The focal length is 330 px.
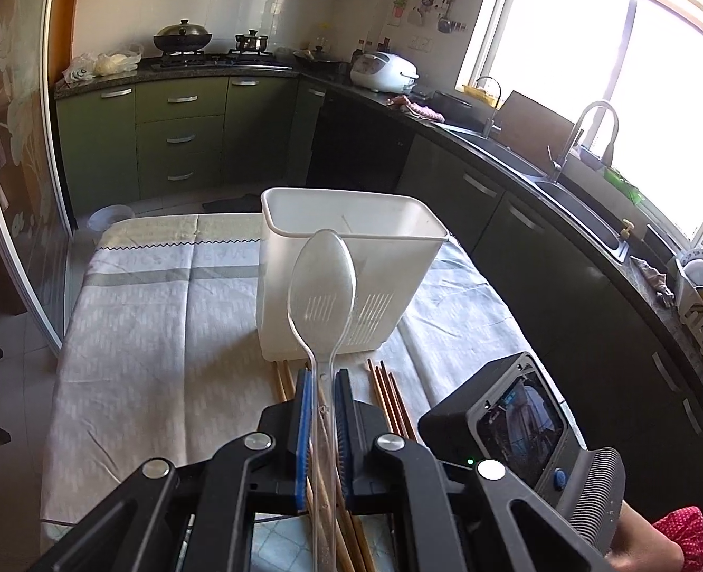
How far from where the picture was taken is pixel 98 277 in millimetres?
312

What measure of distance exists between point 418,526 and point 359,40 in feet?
7.315

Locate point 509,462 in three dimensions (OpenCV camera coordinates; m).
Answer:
(0.070, 0.074, 0.113)

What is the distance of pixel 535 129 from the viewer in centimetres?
112.7

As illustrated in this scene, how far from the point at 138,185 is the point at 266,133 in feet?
2.509

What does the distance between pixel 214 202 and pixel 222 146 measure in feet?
1.113

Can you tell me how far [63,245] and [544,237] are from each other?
6.106 feet

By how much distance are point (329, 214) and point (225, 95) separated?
1.523 metres

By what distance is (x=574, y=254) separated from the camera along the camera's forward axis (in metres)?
0.726

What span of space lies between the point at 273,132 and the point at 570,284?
162.6 cm

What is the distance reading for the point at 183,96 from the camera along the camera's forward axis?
1210 millimetres

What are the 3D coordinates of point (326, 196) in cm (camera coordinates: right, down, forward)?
(-1.9, -7.3, 25.6)

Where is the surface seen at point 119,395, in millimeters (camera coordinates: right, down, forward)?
(-210, 99, 229)

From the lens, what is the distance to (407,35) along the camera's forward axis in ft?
4.813

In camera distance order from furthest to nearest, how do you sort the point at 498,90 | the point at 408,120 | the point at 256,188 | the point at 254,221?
the point at 256,188
the point at 498,90
the point at 408,120
the point at 254,221

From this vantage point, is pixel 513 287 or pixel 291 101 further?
pixel 291 101

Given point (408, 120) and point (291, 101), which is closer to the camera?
point (408, 120)

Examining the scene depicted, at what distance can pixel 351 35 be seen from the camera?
1.659 metres

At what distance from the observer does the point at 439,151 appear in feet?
3.286

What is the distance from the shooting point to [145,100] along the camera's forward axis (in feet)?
3.623

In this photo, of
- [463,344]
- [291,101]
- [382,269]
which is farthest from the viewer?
[291,101]

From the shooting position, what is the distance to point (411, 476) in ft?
0.211

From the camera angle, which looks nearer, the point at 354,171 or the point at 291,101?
the point at 354,171
